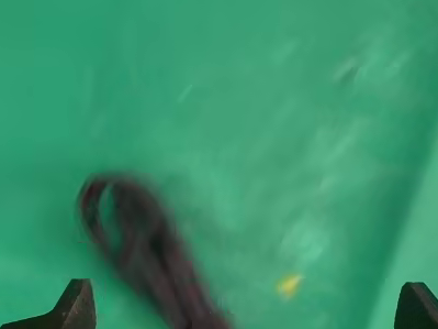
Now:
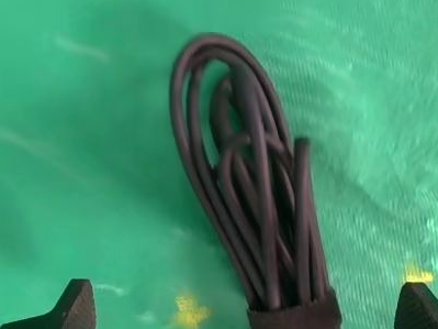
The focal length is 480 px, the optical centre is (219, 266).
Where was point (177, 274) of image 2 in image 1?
[127, 325]
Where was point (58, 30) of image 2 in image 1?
[11, 193]
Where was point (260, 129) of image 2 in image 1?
[145, 221]
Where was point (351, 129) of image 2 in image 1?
[212, 198]
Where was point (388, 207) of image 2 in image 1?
[252, 241]
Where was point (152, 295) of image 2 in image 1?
out of view
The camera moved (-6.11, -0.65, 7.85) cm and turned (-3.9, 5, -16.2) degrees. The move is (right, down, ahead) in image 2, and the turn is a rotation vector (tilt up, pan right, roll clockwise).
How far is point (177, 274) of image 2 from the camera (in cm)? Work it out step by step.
Match in image 1: (127, 325)
Lens distortion: small
Corrected for the turn = (127, 325) rotated by (3.9, -5, 16.2) degrees = (75, 259)
Disparity in x = 75 - 177 = -102 px
Pixels from centre = 75 - 219 = -144 px
Depth = (focal length * move right - pixels from centre * move ahead) / disparity = (480 * (-6.11) - (-144) * 7.85) / (-102) = (-2932.8 - (-1130.4)) / (-102) = -1802.4 / (-102) = 17.7 cm
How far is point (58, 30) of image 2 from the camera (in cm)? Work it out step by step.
Match in image 1: (11, 193)
Lens distortion: small
Corrected for the turn = (11, 193) rotated by (3.9, -5, 16.2) degrees = (-9, 91)
Disparity in x = -9 - 58 = -67 px
Pixels from centre = -9 - 219 = -228 px
Depth = (focal length * move right - pixels from centre * move ahead) / disparity = (480 * (-6.11) - (-228) * 7.85) / (-67) = (-2932.8 - (-1789.8)) / (-67) = -1143 / (-67) = 17.1 cm
